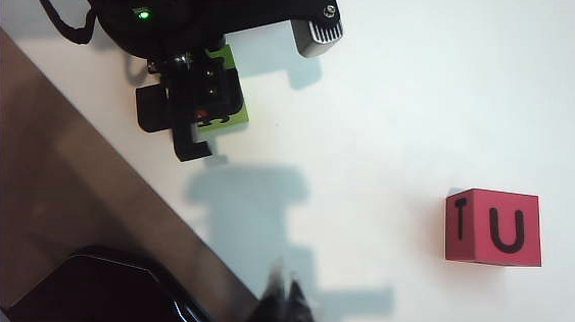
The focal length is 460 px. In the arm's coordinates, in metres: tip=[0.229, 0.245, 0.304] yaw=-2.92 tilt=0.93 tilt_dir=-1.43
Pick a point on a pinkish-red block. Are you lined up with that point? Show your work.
Pinkish-red block: pixel (492, 226)
Where the gripper would land if lowered vertically: (278, 291)
Error right in the image: about 0.149 m
Error up in the image: about 0.047 m
Image right, in the arm's axes = (cos(yaw), sin(yaw)) = (cos(-2.92), sin(-2.92)) = (-0.976, -0.220)
Image up, in the arm's axes = (-sin(yaw), cos(yaw)) = (0.220, -0.976)
Move = error right * image right + error up * image up = 0.149 * (-0.976, -0.220) + 0.047 * (0.220, -0.976) = (-0.135, -0.079) m
Goal = tip + move = (0.229, 0.245) + (-0.135, -0.079) = (0.094, 0.166) m
Distance to move = sqrt((-0.135)^2 + (-0.079)^2) = 0.156 m
Lined up (within 0.02 m)? 0.156 >= 0.02, so no
